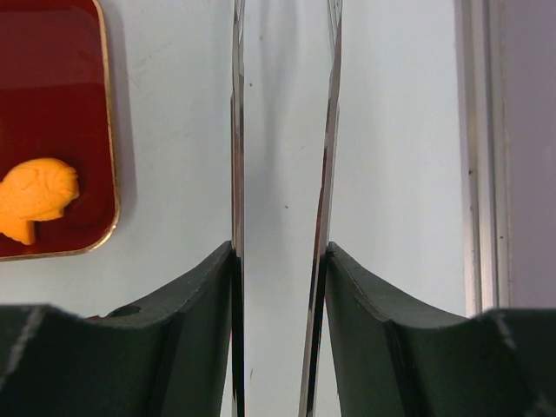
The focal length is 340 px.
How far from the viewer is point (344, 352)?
99mm

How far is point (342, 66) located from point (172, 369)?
23.1 cm

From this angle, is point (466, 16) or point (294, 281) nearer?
point (294, 281)

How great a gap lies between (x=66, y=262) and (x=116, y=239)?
35 mm

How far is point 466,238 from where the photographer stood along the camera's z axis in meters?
0.260

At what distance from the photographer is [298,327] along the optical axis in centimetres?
24.0

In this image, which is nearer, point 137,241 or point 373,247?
point 137,241

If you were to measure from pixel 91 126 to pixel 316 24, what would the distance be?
16.8 centimetres

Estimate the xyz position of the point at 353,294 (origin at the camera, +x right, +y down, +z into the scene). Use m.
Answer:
(0.019, 0.022, 0.089)

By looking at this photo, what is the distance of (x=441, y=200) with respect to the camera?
253mm

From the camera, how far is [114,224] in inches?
8.04

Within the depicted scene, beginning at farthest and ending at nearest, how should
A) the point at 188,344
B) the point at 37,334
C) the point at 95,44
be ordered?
1. the point at 95,44
2. the point at 188,344
3. the point at 37,334

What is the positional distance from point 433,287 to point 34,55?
12.39 inches

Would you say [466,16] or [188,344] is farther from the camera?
[466,16]

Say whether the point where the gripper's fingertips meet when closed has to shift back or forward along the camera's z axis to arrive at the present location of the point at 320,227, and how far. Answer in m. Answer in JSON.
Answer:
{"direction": "forward", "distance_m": 0.092}

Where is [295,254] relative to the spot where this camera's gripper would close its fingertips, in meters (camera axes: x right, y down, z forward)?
(0.011, 0.014, 0.090)

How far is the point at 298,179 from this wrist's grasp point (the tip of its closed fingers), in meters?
0.098

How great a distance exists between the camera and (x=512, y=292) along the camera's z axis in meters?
0.272

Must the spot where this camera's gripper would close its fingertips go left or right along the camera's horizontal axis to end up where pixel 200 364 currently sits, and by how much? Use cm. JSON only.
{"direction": "left", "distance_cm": 1.9}

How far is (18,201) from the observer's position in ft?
0.652

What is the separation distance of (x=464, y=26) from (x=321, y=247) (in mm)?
206

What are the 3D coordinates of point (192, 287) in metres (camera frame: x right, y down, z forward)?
(-0.025, 0.021, 0.095)

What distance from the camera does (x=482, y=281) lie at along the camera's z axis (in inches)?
10.47

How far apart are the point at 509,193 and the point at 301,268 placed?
183 mm

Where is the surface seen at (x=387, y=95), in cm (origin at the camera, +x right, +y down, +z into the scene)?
(7.6, -8.4, 24.6)

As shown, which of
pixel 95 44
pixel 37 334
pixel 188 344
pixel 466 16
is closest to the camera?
pixel 37 334

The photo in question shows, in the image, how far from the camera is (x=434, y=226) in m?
0.252
